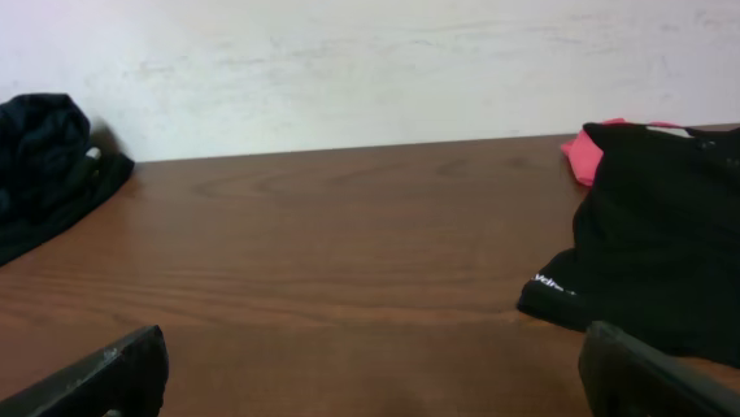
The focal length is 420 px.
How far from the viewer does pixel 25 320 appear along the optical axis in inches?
15.19

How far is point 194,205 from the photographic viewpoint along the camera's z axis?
540 mm

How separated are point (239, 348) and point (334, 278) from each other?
3.96 inches

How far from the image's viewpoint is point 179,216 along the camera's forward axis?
1.710 ft

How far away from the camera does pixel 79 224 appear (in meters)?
0.537

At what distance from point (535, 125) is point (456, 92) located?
12.1cm

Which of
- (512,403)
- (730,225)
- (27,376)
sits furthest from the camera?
(730,225)

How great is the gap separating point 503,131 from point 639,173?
20.1cm

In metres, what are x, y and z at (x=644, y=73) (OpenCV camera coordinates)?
(0.352, -0.173, 0.533)

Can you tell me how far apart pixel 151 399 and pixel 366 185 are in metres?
0.451

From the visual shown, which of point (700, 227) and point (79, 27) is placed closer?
point (700, 227)

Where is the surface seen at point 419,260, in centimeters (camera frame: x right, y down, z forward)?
(4.6, 4.8, 39.1)

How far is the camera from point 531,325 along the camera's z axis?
31.0 cm

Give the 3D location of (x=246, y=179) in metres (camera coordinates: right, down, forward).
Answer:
(-0.173, -0.040, 0.588)

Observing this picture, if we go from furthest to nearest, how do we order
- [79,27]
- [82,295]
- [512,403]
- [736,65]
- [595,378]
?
1. [79,27]
2. [736,65]
3. [82,295]
4. [512,403]
5. [595,378]

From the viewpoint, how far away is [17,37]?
60.9cm

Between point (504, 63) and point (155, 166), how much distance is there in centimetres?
55.0

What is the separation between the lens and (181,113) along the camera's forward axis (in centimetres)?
64.1

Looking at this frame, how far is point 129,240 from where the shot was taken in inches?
19.04

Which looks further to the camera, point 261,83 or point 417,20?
point 261,83

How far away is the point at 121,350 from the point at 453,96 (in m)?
0.555

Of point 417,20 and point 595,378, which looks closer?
point 595,378

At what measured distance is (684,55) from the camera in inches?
20.32
